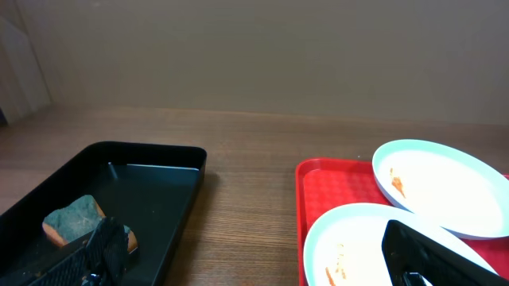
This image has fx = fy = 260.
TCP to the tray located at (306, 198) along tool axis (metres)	0.217
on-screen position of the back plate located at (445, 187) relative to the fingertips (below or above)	above
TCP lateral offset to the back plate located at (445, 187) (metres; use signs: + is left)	-0.283
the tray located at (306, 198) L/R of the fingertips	right
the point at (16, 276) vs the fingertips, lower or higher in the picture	lower
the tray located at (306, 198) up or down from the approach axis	down
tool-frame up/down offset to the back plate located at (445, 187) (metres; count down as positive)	0.152
